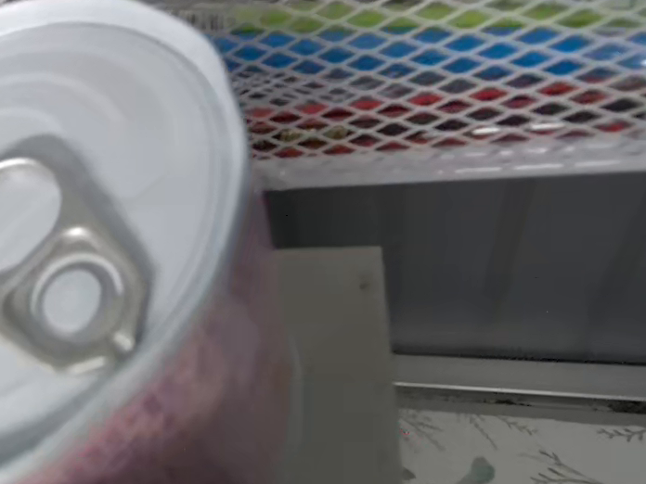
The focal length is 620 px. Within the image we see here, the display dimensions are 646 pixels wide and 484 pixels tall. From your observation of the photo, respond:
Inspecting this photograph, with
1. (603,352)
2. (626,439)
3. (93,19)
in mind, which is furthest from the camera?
(603,352)

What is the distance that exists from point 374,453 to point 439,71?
0.078m

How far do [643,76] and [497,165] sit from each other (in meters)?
0.027

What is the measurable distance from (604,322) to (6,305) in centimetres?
46.2

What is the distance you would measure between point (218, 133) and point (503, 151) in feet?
0.277

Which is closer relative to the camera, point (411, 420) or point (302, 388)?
point (302, 388)

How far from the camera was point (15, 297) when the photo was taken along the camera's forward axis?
64 mm

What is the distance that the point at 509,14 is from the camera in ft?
0.507

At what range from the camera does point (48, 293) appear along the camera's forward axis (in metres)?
0.064

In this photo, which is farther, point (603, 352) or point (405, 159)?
point (603, 352)

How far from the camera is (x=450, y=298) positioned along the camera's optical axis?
466mm

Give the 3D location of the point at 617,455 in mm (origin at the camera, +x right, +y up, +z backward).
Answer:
(157, -115, -475)

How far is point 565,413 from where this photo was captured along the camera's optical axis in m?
0.488

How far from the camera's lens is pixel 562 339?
0.506 meters

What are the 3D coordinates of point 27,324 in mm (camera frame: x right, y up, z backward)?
(-31, -9, -62)

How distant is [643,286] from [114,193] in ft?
1.382

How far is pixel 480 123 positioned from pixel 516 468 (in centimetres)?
36.4

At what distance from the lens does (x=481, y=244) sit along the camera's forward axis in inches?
16.36

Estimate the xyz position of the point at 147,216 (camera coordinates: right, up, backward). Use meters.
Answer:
(-0.019, 0.003, -0.070)

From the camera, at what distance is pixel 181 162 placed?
73mm

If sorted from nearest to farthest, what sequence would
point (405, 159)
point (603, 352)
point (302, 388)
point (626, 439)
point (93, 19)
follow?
point (93, 19)
point (302, 388)
point (405, 159)
point (626, 439)
point (603, 352)

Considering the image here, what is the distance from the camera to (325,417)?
4.77 inches

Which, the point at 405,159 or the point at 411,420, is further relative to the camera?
the point at 411,420
